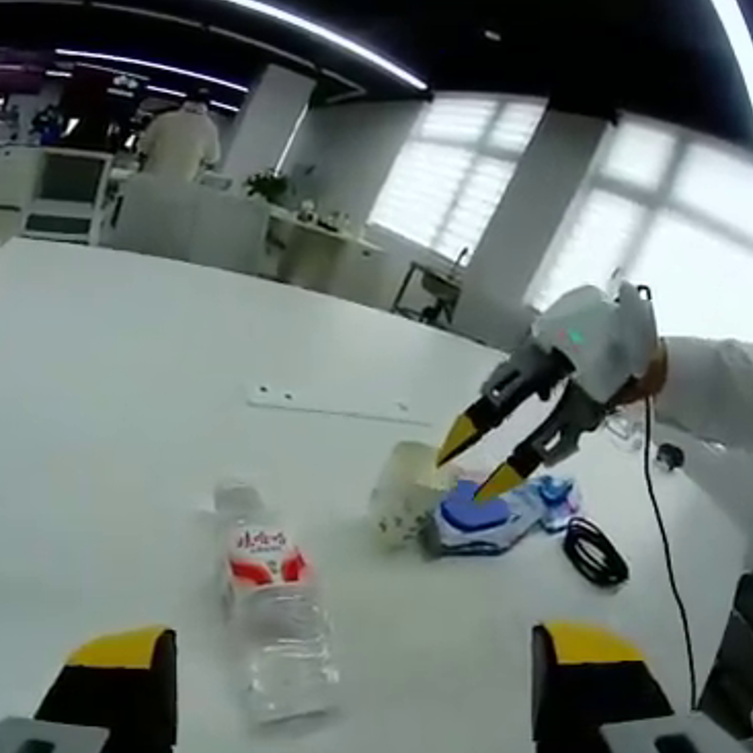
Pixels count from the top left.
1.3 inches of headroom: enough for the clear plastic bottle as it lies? No.
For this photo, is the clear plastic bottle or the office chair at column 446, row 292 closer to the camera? The clear plastic bottle.
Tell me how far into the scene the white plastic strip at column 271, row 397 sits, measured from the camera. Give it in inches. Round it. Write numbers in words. Twenty-one inches.
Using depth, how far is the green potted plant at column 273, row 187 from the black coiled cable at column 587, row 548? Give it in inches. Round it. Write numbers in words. One hundred forty-one inches.
